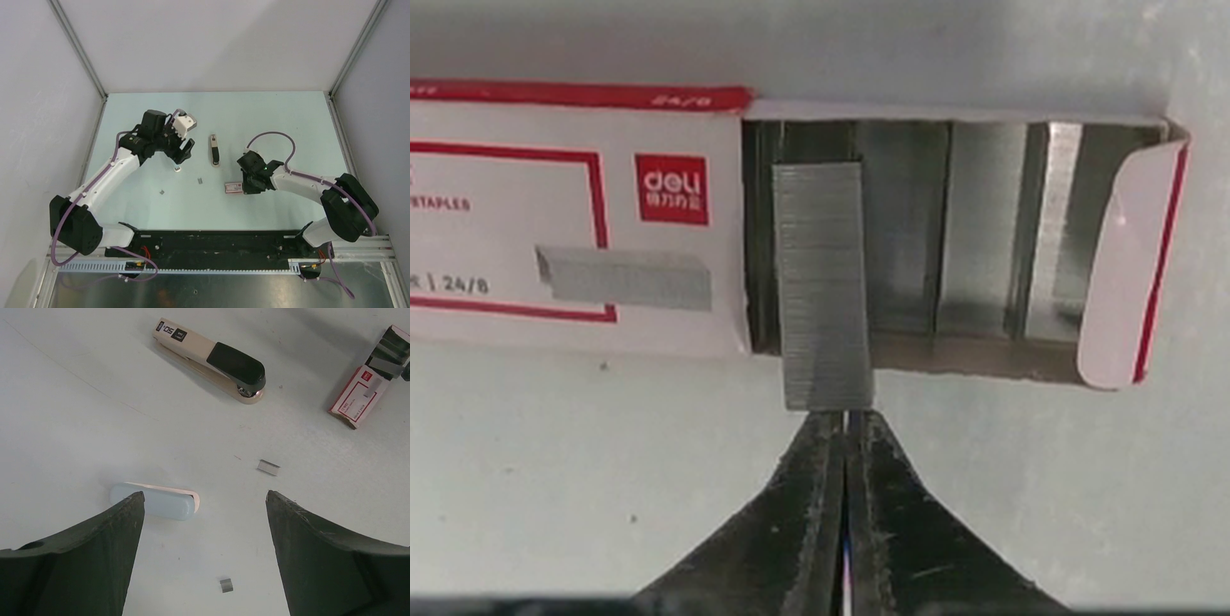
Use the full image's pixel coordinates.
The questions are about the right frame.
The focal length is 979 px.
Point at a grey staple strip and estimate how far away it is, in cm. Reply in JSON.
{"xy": [822, 282], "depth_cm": 13.6}
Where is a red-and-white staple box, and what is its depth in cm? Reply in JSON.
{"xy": [548, 247], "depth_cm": 14.0}
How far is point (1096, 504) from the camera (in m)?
0.163
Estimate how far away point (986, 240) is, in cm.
13.8
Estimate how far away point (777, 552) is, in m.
0.089
